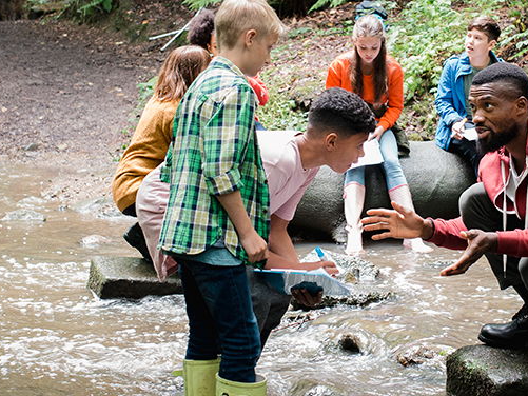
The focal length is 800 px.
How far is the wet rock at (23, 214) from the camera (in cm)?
639.8
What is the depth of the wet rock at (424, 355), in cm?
341.4
